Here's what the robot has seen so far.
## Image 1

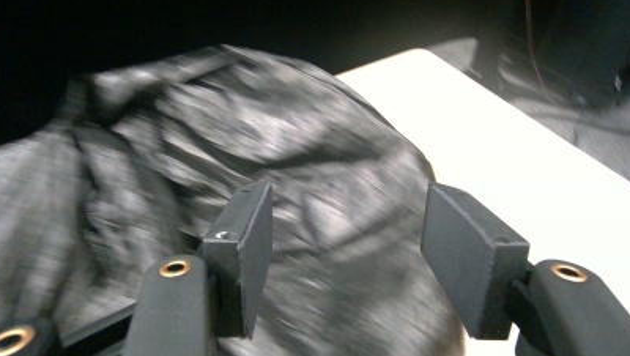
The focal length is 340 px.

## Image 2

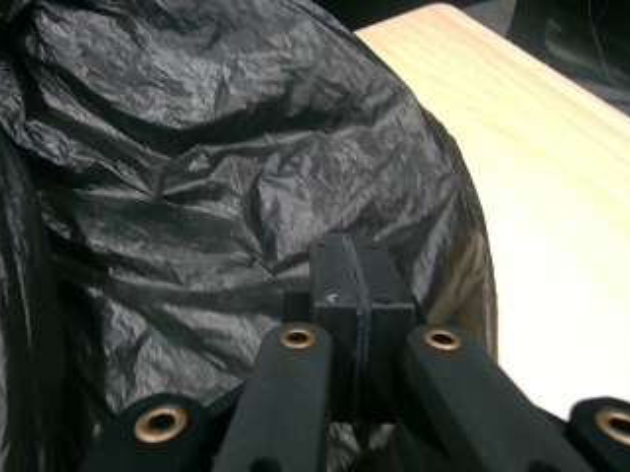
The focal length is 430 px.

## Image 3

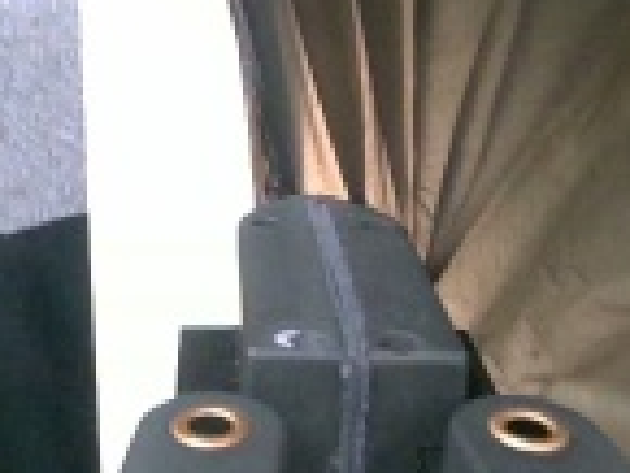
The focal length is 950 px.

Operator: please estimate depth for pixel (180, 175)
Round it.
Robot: 26cm.
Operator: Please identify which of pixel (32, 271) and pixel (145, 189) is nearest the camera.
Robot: Pixel (145, 189).
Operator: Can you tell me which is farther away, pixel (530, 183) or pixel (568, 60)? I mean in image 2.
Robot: Pixel (568, 60).
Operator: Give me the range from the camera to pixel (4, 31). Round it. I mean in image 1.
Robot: 84cm.
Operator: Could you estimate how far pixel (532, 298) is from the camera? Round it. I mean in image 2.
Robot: 32cm.
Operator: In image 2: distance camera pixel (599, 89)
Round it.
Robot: 146cm.
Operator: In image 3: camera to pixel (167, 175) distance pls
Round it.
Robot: 26cm.
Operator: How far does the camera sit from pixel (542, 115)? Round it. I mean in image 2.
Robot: 43cm.
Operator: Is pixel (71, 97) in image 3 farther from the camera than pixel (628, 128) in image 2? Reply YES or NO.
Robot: YES.
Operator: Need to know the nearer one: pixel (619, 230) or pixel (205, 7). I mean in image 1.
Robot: Pixel (619, 230).
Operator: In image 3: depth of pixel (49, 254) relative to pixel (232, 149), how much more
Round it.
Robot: 9cm.
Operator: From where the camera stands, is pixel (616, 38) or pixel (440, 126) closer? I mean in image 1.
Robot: Pixel (440, 126).
